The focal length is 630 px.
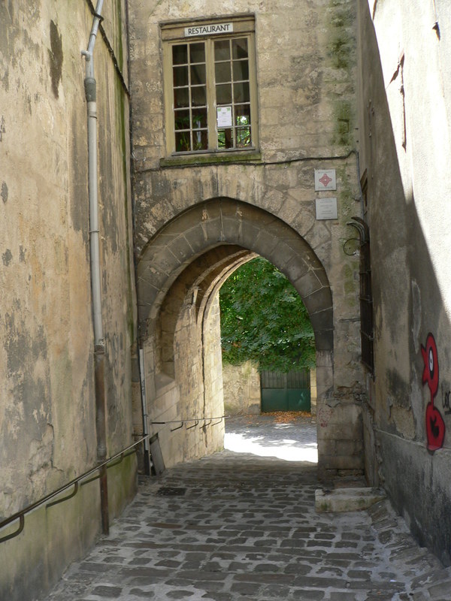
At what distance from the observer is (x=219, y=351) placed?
13.2 m

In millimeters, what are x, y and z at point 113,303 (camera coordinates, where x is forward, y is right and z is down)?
(6648, -1173, 36)

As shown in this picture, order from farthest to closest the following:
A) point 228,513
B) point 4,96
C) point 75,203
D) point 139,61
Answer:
point 139,61 → point 228,513 → point 75,203 → point 4,96

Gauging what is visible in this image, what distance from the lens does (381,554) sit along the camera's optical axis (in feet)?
15.7

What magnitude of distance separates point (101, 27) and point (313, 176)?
2.86 m

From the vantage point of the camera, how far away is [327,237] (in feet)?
24.6

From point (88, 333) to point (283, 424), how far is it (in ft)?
46.0

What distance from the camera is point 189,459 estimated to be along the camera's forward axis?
33.6ft

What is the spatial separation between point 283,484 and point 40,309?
436 cm

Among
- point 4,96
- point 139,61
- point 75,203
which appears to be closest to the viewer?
point 4,96

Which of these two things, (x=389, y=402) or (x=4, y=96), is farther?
(x=389, y=402)

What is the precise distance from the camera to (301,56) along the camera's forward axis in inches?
295

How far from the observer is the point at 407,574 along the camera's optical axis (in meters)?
4.23

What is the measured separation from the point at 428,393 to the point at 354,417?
319 centimetres

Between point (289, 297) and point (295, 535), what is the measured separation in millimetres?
13160

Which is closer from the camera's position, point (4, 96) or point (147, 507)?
point (4, 96)

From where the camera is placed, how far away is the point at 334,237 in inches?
295

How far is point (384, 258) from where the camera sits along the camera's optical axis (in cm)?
561

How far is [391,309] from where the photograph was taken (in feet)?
17.6

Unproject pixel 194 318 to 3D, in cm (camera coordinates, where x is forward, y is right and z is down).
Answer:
(1088, -54, 32)

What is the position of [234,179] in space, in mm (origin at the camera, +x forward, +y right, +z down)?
(7609, 113, -1451)

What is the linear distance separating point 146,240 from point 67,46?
9.54ft

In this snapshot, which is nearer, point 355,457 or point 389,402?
point 389,402
